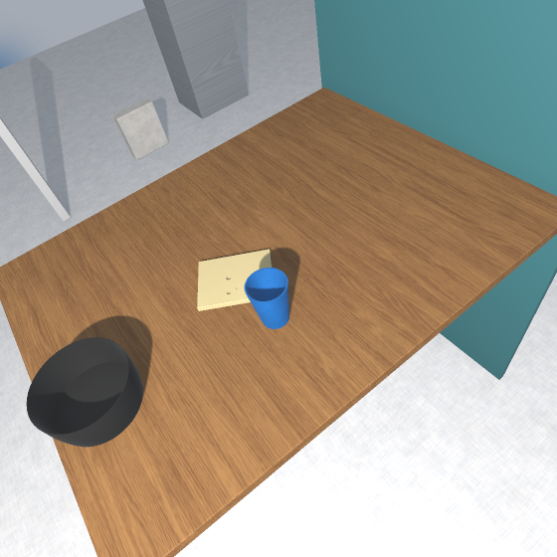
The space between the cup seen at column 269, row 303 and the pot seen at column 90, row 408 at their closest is 23.0 cm.
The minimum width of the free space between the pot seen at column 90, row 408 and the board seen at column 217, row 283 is 16.1 cm.
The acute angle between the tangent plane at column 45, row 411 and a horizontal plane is 84°.
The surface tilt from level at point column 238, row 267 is 0°.
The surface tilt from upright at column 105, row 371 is 90°.
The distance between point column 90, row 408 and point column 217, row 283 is 33.2 cm.
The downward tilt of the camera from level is 50°.
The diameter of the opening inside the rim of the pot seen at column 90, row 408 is 17.4 cm.
